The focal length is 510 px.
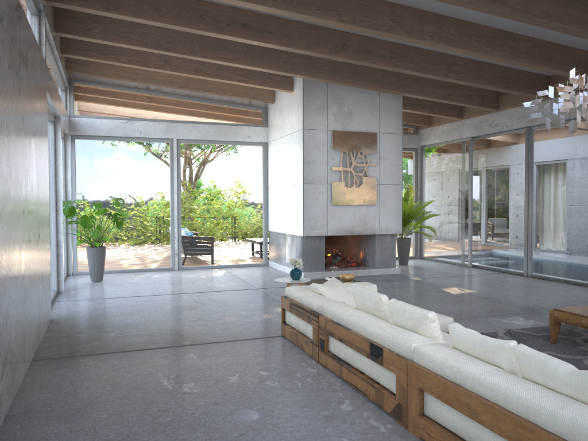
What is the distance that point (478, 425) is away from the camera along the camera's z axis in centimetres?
250

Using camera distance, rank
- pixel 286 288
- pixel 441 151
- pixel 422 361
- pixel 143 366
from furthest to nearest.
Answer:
pixel 441 151 > pixel 286 288 > pixel 143 366 > pixel 422 361

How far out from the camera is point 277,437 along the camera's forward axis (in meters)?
2.97

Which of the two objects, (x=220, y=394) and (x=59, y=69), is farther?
(x=59, y=69)

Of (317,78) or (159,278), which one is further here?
(159,278)

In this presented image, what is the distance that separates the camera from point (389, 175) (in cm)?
968

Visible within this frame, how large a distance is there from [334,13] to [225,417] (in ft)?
15.4

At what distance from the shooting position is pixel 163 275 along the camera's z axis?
962cm

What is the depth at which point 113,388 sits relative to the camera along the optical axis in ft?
12.4

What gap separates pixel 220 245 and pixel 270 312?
4638mm

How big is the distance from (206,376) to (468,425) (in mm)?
2157

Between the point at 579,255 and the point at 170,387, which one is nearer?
the point at 170,387

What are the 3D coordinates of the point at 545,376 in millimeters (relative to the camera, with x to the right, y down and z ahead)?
(1146, 712, 2318)

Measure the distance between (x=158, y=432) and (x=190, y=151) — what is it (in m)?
8.03

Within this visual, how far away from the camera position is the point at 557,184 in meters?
8.73

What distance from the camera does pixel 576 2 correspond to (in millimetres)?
5722

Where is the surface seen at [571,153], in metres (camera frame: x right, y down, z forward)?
(4.61, -1.11, 8.47)

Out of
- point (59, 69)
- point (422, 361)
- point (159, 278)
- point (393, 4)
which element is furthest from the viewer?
point (159, 278)

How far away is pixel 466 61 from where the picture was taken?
8.05 metres

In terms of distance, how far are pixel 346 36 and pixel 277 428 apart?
5824mm

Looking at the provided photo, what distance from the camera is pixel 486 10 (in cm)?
540

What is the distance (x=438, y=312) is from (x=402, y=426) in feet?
11.3

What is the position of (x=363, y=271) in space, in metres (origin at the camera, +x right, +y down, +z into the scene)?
(1.30, 0.96, 9.55)
